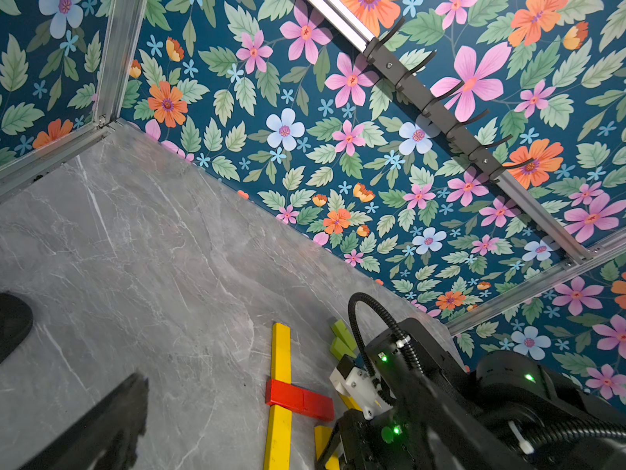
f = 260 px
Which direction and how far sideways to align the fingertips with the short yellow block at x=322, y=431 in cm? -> Right by 6.2 centimetres
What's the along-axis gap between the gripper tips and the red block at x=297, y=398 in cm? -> Around 18.6 centimetres
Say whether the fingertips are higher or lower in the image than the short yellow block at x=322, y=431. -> Higher
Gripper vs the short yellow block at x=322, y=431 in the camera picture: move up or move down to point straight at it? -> Down
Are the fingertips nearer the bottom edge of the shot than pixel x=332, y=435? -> No
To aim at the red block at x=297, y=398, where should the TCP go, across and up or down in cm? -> Right by 2.4 centimetres, then down by 29.0 centimetres
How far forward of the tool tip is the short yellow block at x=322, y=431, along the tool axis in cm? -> Around 16.3 centimetres
